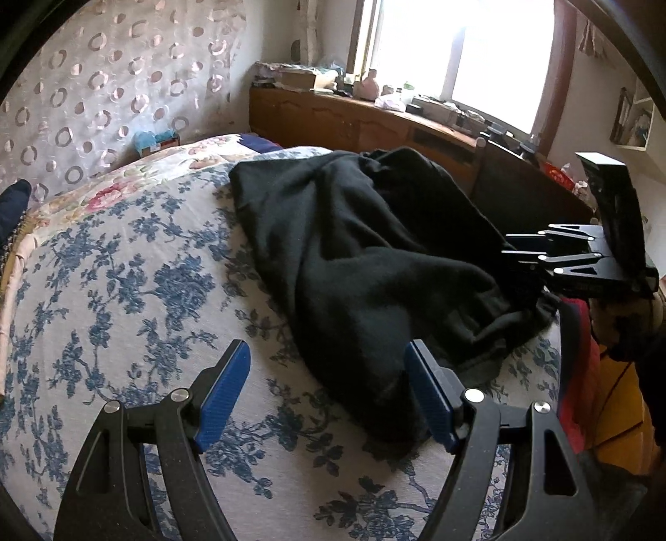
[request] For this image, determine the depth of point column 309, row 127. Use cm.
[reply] 150.1 centimeters.
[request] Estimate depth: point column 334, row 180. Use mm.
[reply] 238 millimeters.
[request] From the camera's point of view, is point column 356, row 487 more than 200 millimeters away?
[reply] No.
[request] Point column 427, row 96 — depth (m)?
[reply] 1.267 meters.
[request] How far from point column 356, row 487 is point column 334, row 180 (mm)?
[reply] 246 millimeters.
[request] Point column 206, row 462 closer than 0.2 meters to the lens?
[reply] Yes.
